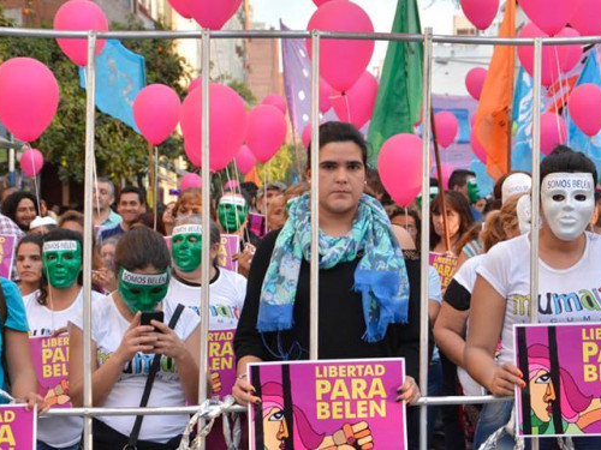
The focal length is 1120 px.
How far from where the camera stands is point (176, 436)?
4576mm

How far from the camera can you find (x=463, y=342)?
175 inches

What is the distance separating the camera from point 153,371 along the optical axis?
458cm

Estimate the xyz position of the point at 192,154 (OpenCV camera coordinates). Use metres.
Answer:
(-0.69, -0.46, 7.21)

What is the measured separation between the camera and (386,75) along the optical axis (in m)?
7.47

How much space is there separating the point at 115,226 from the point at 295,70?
2.09 m

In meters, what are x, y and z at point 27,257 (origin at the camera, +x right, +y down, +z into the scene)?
(-1.58, 0.19, 6.51)

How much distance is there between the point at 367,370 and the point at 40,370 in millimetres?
1923

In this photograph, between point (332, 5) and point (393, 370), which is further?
point (332, 5)

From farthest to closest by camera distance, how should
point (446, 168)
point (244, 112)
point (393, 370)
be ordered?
point (446, 168)
point (244, 112)
point (393, 370)

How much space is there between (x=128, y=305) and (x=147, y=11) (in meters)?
39.0

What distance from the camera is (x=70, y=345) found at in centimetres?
455

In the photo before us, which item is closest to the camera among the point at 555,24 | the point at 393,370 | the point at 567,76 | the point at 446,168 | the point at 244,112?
the point at 393,370

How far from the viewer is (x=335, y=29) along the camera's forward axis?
5.91 metres

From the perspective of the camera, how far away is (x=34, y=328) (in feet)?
19.0

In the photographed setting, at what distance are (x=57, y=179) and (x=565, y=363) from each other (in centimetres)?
2886

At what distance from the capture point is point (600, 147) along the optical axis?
1172 centimetres

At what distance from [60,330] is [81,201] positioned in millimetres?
27578

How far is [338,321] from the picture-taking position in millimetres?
4013

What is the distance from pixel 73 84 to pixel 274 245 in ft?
54.6

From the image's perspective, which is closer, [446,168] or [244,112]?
[244,112]

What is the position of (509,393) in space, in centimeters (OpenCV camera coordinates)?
(72, 58, 384)

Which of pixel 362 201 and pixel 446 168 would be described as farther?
pixel 446 168
